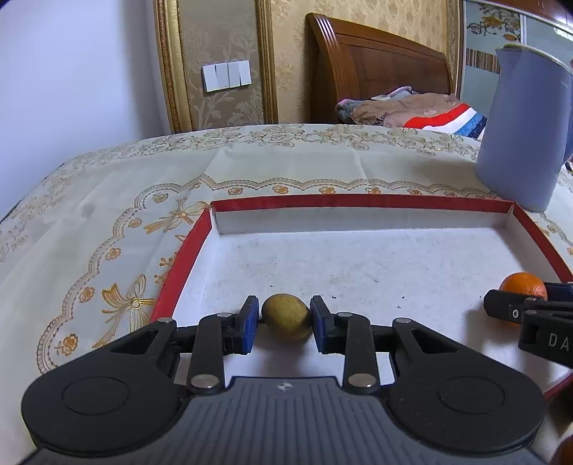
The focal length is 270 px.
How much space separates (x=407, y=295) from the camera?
0.586 feet

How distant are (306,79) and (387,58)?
593mm

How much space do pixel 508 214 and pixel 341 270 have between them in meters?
0.21

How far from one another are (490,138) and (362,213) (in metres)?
0.28

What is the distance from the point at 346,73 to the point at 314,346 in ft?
3.88

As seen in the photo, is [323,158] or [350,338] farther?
[323,158]

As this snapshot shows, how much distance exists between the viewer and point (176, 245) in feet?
0.76

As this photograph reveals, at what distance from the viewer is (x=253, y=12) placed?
2.232 feet

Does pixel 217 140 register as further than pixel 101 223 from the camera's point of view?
Yes

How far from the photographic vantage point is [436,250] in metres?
0.21

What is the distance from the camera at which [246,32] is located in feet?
2.34

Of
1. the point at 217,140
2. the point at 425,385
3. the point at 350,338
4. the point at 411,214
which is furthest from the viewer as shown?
the point at 217,140

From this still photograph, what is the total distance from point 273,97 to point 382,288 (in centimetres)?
93.1

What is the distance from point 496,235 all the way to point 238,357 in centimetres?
27.5

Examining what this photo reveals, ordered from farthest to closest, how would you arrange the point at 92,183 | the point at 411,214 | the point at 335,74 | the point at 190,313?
1. the point at 335,74
2. the point at 92,183
3. the point at 411,214
4. the point at 190,313

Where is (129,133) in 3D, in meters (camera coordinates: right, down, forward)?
(-0.503, -0.340, 0.718)

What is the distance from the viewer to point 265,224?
0.765ft

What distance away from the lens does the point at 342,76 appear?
98.4 centimetres

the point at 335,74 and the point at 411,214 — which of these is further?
the point at 335,74

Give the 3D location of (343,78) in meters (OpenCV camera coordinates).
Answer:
(0.259, -0.690, 0.990)

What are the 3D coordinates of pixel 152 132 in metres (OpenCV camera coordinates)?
(-0.443, -0.357, 0.777)

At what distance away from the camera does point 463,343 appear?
142 mm

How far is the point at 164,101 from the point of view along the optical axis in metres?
0.68
